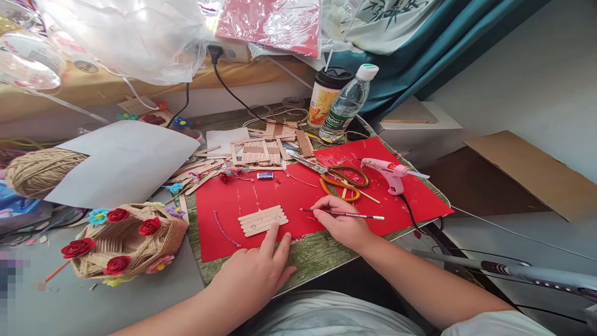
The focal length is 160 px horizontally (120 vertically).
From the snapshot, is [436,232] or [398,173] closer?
[398,173]

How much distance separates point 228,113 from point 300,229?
47.7 centimetres

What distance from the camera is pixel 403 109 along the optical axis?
27.06 inches

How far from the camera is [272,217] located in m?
0.327

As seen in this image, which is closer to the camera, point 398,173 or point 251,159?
point 398,173

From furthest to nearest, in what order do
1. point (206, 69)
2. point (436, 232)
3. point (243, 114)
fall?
point (436, 232) → point (243, 114) → point (206, 69)

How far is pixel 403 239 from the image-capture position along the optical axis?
0.998m

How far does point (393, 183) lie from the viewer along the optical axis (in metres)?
0.377

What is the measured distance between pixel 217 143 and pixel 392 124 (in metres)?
0.618

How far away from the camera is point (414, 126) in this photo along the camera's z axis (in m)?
0.647

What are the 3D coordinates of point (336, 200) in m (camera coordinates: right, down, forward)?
(0.068, 0.080, 0.299)

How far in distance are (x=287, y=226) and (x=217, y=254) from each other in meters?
0.146

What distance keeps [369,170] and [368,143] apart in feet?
0.375

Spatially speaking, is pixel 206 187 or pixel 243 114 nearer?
pixel 206 187

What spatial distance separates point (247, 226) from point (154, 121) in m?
0.370

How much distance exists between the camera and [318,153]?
43.4 cm

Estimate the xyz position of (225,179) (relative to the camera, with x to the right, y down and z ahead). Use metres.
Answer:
(-0.169, 0.034, 0.350)

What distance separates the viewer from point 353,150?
1.485ft

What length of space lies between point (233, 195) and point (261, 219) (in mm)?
93

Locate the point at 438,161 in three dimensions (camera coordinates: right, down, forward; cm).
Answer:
(63.7, -3.6, 78.5)

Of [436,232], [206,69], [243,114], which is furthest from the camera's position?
[436,232]

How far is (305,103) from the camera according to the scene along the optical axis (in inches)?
20.82

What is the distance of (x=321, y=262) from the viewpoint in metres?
0.303
